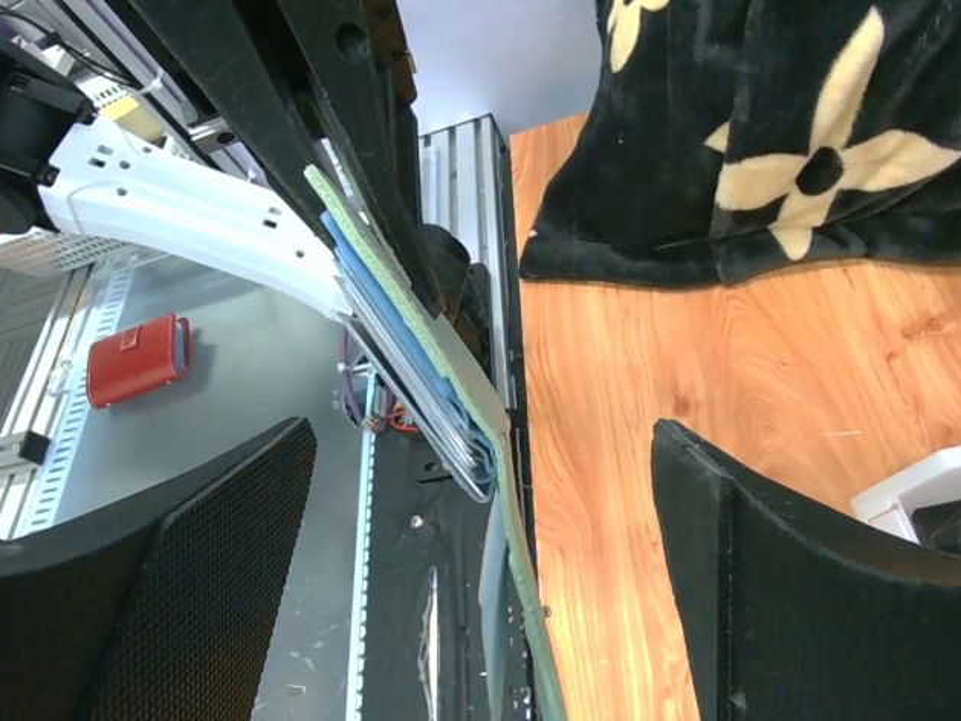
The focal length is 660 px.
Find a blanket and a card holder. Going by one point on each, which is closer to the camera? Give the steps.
Blanket: at (888, 124), depth ≈ 39.1 cm
Card holder: at (142, 358), depth ≈ 65.0 cm
Depths: 39.1 < 65.0
Closer: blanket
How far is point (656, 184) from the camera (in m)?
0.474
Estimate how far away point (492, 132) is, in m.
0.703
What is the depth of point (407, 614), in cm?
45.6
